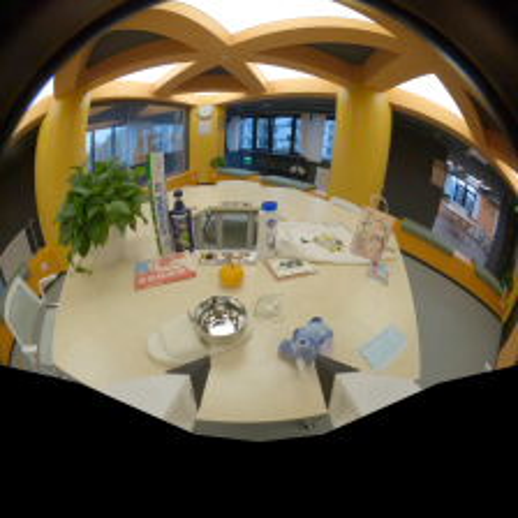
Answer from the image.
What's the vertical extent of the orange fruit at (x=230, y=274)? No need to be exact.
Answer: ~65 mm
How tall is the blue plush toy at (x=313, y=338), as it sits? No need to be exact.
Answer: ~78 mm
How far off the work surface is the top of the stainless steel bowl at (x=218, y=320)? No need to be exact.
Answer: ~90 mm
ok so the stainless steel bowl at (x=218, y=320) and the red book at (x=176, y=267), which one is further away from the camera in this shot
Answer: the red book
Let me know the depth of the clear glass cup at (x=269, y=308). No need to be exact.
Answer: ~525 mm
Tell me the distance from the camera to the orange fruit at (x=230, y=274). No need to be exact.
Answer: ~562 mm
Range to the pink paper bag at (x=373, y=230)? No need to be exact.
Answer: ~738 mm
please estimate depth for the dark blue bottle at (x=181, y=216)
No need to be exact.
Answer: ~652 mm
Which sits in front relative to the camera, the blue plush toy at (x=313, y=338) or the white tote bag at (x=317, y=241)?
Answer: the blue plush toy
